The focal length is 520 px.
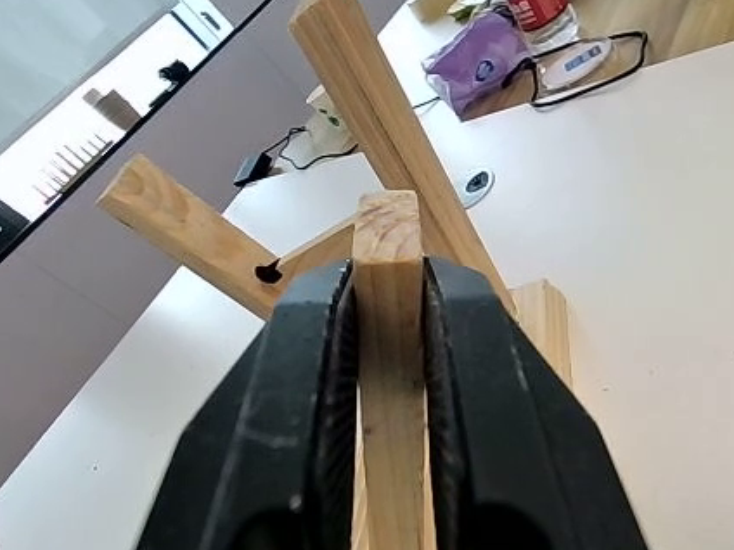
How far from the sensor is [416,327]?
0.316ft

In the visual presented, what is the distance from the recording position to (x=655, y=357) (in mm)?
285

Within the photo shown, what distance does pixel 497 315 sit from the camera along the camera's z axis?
7.5 centimetres

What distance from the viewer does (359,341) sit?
9.7cm

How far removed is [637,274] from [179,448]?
325 mm

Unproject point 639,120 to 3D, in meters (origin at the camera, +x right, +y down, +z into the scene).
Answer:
(0.222, -0.126, 0.416)

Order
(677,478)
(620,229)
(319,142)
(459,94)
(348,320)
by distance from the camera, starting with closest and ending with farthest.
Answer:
(348,320) → (677,478) → (620,229) → (459,94) → (319,142)

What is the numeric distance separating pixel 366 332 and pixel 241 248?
0.693 ft

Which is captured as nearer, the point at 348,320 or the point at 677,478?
the point at 348,320

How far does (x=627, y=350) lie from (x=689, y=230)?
90 mm

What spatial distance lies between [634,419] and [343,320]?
245 mm

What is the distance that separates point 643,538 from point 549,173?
1.428 feet

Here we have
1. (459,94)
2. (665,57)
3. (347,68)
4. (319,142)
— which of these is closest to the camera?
(347,68)

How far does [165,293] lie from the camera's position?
3.348 feet

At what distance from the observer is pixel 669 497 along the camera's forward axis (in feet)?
0.78

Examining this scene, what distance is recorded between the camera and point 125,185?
0.852ft

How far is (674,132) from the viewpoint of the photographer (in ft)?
1.25

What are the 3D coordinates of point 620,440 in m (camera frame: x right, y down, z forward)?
(0.130, 0.085, 0.270)

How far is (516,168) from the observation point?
490 millimetres

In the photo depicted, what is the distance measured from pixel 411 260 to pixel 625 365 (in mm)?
250

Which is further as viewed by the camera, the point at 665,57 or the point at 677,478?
the point at 665,57

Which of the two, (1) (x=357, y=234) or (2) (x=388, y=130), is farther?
(2) (x=388, y=130)

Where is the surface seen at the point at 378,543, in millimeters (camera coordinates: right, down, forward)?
(3, 60, 121)
